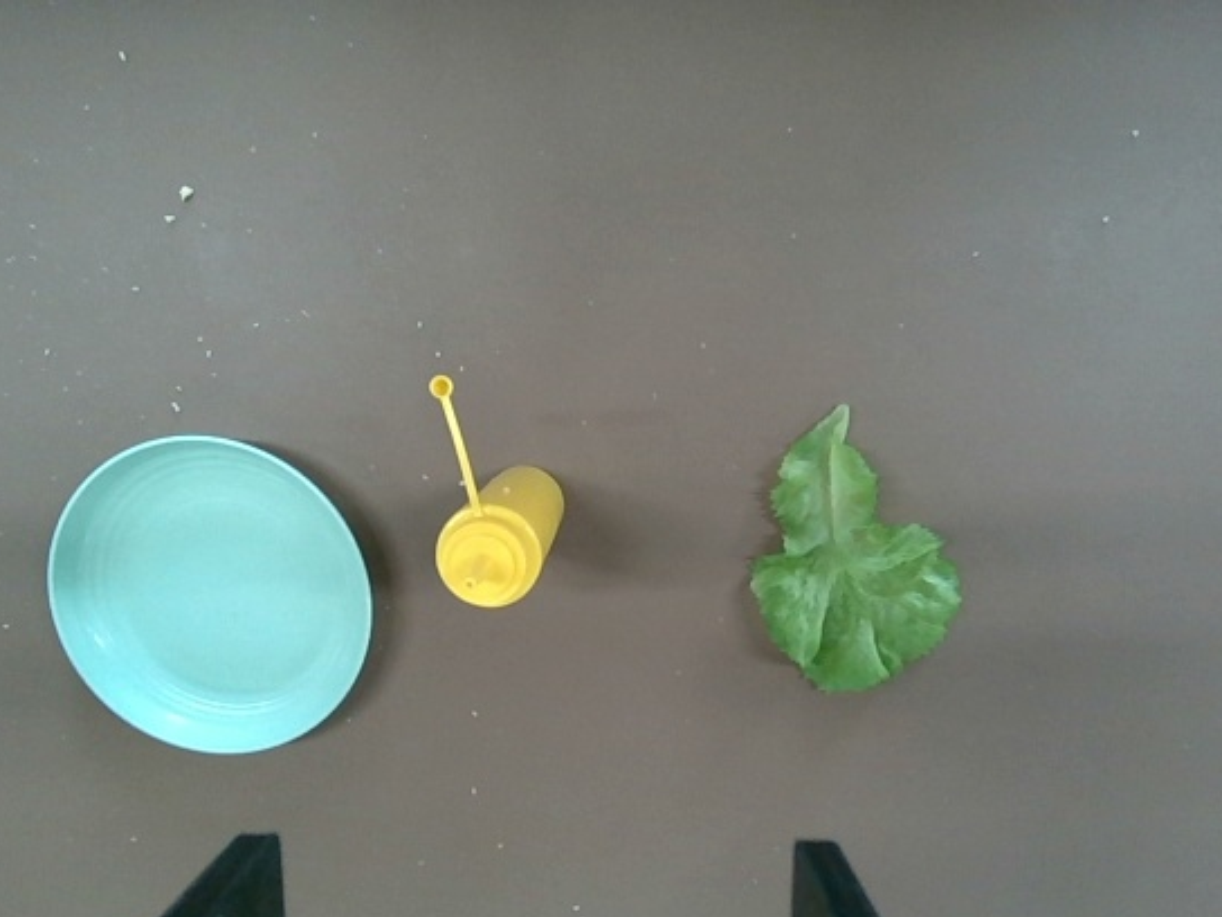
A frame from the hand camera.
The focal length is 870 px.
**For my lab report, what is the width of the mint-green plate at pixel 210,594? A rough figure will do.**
20 centimetres

